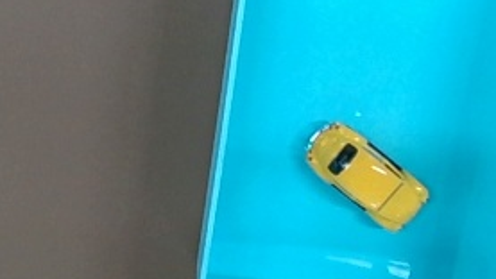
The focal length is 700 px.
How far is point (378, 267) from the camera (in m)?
0.58
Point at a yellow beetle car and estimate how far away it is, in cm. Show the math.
Location: (346, 161)
Edges: (314, 134), (414, 215)
Size in pixels = √((414 − 314)² + (215 − 134)²) = 129 px
True size ≈ 10.2 cm
Distance from the camera = focal length × true size / size in pixels = 700 × 10.2 / 129 = 55.3 cm
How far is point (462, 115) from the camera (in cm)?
55.4
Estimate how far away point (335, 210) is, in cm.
57.1
